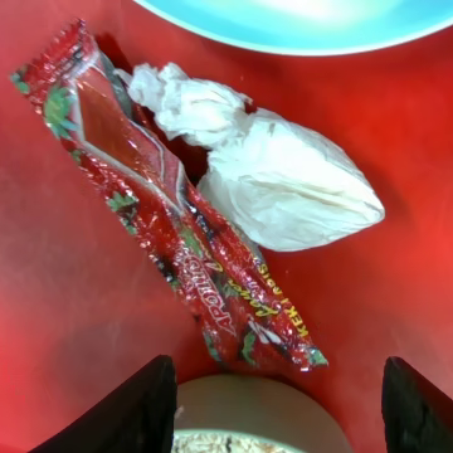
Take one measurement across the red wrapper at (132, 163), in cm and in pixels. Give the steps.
True span ≈ 13.9 cm
Opposite edges: (48, 47), (278, 365)
Span in the image = √((278 − 48)² + (365 − 47)²) = 392 px
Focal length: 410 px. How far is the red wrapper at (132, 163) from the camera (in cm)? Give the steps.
Depth = focal length × true span ÷ span in the image = 410 × 13.9 ÷ 392 = 14.5 cm
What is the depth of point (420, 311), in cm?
15.7
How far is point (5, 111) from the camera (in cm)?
14.8
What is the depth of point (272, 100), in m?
0.140
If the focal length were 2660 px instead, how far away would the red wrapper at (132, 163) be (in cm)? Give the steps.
Depth = focal length × true span ÷ span in the image = 2660 × 13.9 ÷ 392 = 94.3 cm
